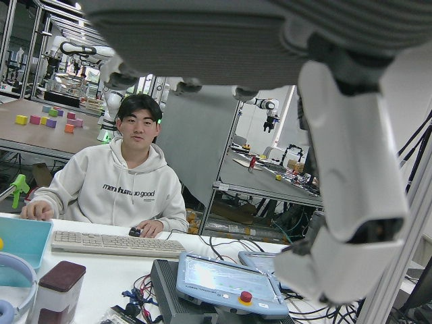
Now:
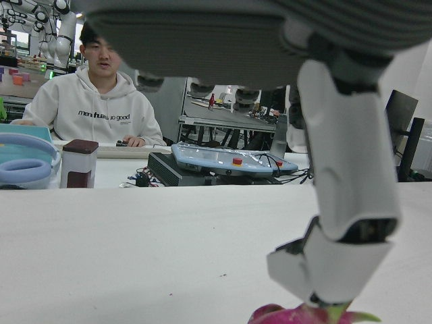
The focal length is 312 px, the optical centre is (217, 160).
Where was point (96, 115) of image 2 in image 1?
[120, 190]
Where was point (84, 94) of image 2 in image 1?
[112, 167]
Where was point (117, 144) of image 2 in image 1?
[130, 233]
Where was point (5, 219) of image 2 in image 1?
out of view
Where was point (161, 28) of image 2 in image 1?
on the gripper
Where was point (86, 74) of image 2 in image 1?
[119, 146]
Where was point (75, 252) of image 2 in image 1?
out of view
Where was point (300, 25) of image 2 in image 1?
on the gripper
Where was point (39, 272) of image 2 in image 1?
out of view
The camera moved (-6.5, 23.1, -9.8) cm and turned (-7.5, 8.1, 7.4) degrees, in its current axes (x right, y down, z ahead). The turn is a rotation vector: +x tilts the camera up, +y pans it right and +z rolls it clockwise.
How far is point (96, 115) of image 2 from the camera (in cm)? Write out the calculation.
Match in image 1: (120, 190)
Lens distortion: small
Corrected for the turn = (120, 190) rotated by (7.5, -8.1, -7.4) degrees = (72, 165)
Shift in y = 165 - 115 = 50 px
Pixels from centre = 165 - 160 = 5 px
Depth = (focal length × move down - pixels from centre × move ahead) / shift = (312 × 23.1 - 5 × (-9.8)) / 50 = (7207.2 - (-49)) / 50 = 7256.2 / 50 = 145.1 cm
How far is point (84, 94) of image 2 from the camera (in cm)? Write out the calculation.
Match in image 1: (112, 167)
Lens distortion: small
Corrected for the turn = (112, 167) rotated by (7.5, -8.1, -7.4) degrees = (59, 143)
Shift in y = 143 - 94 = 49 px
Pixels from centre = 143 - 160 = -17 px
Depth = (focal length × move down - pixels from centre × move ahead) / shift = (312 × 23.1 - (-17) × (-9.8)) / 49 = (7207.2 - 166.6) / 49 = 7040.6 / 49 = 143.7 cm
